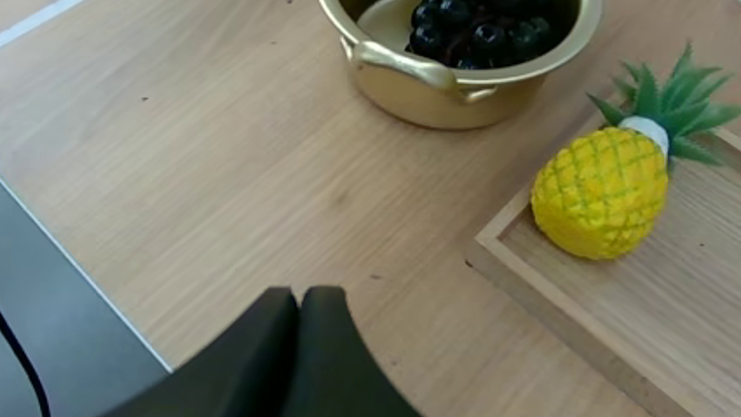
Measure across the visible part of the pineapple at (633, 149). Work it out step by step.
True size ≈ 12.1 cm
Opposite edges: (548, 236), (713, 68)
Size in the image = √((713 − 548)² + (236 − 68)²) = 235 px
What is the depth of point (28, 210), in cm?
36.0
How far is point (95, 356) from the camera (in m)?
1.01
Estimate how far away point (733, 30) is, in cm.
47.3
